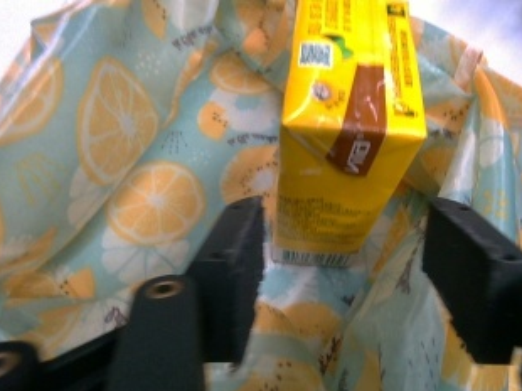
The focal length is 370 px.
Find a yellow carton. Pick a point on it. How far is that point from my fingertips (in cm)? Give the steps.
Where the fingertips would meet: at (344, 226), depth ≈ 11.4 cm
Yellow carton: at (354, 117), depth ≈ 9.8 cm
Forward = object depth - fingertip depth = 9.8 - 11.4 = -1.6 cm
Right of the fingertips ≈ 0.1 cm
Down from the fingertips ≈ -3.0 cm
Total distance = √(forward² + right² + down²) = √((-1.6)² + 0.1² + (-3.0)²) = 3.4 cm
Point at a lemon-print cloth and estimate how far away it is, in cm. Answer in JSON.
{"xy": [125, 133], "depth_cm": 13.9}
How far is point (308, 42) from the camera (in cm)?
10.8
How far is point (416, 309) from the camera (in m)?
0.108
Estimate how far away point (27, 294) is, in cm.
15.3
